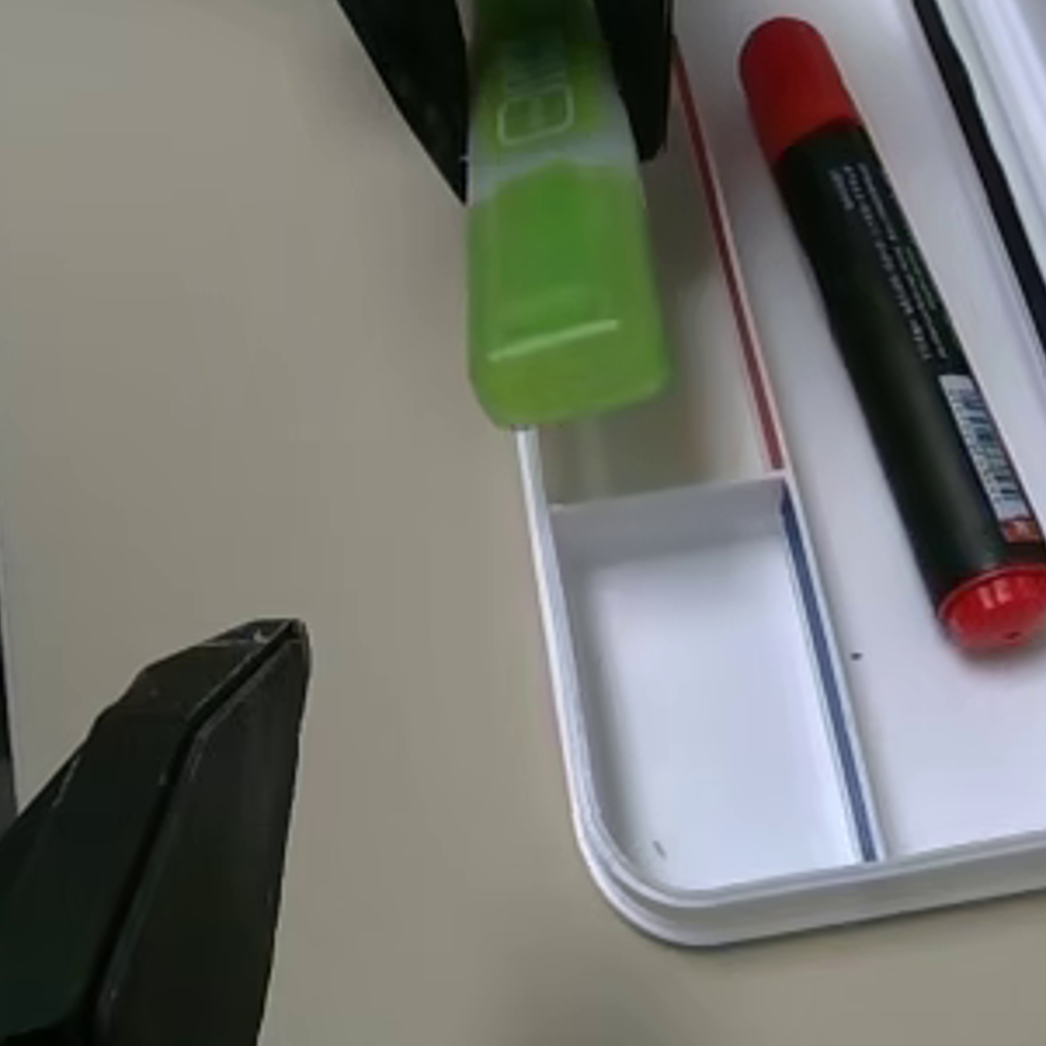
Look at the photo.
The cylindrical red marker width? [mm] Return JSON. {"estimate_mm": 17}
